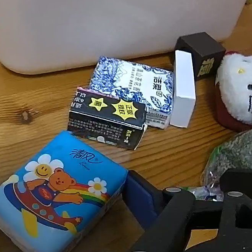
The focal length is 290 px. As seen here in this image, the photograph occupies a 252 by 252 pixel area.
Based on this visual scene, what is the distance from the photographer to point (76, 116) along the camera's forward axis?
18.6cm

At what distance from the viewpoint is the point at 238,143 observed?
183 mm

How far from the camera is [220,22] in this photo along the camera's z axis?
0.930 feet

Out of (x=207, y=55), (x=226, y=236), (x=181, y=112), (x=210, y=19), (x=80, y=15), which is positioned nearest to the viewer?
(x=226, y=236)

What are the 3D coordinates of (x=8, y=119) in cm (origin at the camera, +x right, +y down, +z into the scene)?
(-8.6, -0.4, 19.8)

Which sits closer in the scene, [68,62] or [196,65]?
[68,62]

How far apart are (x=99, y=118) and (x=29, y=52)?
0.077 metres

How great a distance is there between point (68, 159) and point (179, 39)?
17.2cm

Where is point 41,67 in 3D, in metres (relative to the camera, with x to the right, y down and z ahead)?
(-0.068, -0.048, 0.221)

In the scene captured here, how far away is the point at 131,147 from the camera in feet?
0.658

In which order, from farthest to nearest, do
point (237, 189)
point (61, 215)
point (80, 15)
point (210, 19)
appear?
point (210, 19), point (80, 15), point (237, 189), point (61, 215)

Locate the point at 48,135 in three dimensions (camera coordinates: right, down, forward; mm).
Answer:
(-55, 7, 197)

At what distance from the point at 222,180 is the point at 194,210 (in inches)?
3.22

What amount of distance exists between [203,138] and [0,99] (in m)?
0.166

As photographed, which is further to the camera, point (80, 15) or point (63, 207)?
point (80, 15)

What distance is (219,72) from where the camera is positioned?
0.235m

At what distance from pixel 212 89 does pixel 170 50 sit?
57 mm

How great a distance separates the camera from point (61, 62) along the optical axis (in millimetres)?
224

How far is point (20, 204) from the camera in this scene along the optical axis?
122mm

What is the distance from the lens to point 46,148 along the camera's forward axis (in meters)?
0.146

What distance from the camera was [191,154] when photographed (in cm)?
21.1

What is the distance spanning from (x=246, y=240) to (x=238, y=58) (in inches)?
7.39

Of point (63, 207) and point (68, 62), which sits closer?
point (63, 207)
